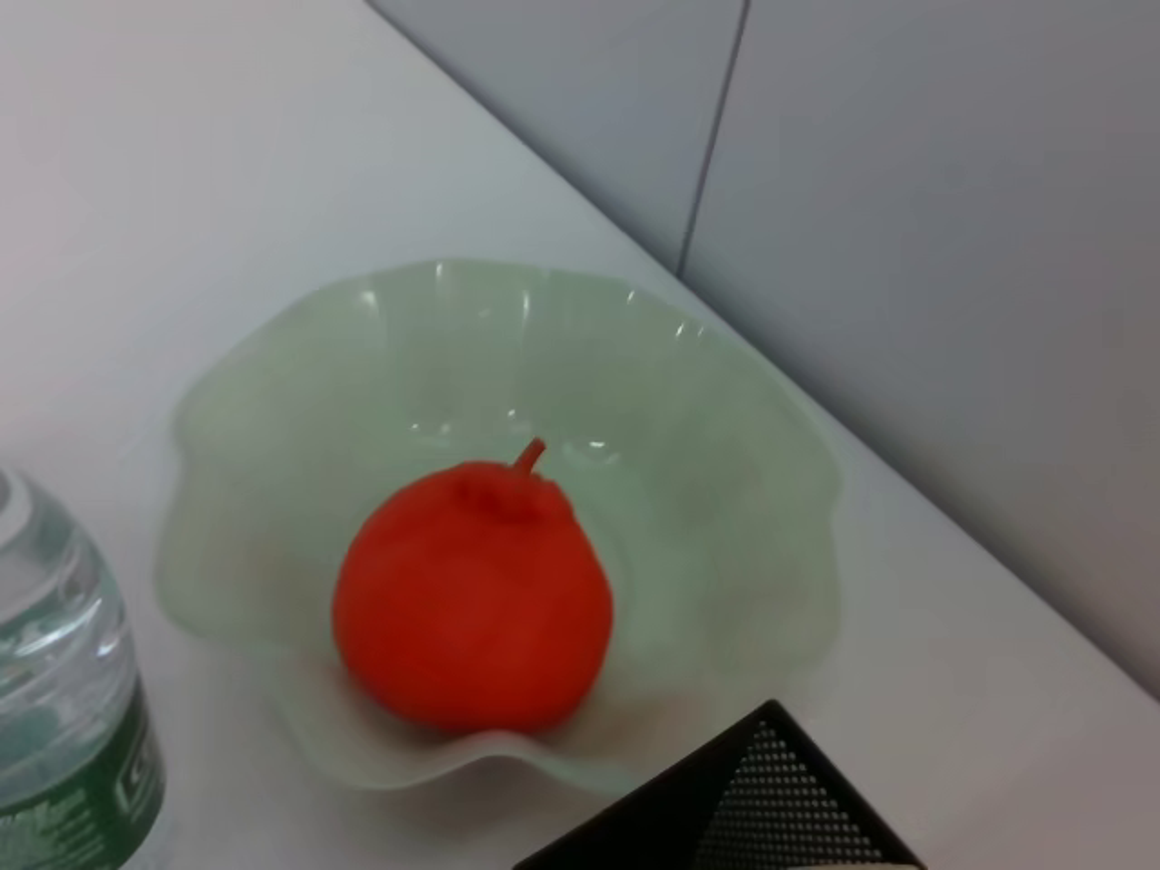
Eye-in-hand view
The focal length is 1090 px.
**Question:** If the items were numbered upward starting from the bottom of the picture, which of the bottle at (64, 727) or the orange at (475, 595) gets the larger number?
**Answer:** the orange

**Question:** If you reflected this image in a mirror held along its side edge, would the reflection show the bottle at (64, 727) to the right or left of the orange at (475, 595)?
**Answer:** right

